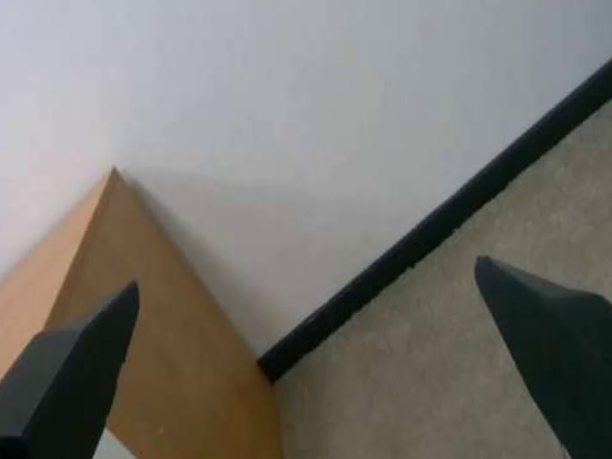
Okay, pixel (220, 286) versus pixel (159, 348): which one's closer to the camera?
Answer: pixel (159, 348)
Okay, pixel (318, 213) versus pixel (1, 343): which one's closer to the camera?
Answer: pixel (1, 343)
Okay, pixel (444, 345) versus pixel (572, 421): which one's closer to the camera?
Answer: pixel (572, 421)
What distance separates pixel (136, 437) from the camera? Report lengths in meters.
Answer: 0.409m
